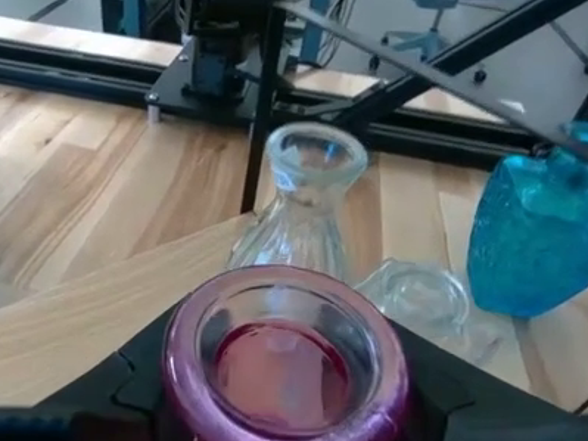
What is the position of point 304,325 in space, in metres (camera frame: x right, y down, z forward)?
(0.001, 0.017, 0.078)

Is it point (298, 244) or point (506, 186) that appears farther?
point (506, 186)

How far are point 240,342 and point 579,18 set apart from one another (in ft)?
15.164

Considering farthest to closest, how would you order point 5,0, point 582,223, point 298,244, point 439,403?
point 5,0, point 582,223, point 298,244, point 439,403

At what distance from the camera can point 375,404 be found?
2.59 inches

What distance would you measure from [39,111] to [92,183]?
5.65 inches

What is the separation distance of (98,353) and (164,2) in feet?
6.269

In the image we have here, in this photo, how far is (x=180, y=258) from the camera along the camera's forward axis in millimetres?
279

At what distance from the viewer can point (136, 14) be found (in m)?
1.534

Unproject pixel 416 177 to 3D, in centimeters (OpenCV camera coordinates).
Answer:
(11.5, -4.1, 48.0)

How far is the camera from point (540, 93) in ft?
9.612

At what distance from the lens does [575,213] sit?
0.974ft

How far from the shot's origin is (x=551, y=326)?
354 mm

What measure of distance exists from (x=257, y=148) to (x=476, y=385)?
246mm

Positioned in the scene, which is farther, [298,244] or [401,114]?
[401,114]

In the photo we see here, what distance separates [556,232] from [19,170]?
0.402 m

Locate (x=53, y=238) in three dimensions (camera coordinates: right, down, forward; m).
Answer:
(-0.178, 0.013, 0.333)

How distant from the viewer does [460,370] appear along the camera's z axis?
2.84 inches

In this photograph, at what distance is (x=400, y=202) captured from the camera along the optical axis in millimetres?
442

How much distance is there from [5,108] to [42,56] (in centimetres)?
9.8

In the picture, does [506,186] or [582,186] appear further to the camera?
[506,186]

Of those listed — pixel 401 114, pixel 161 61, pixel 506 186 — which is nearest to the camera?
pixel 506 186

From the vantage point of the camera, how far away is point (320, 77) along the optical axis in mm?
617
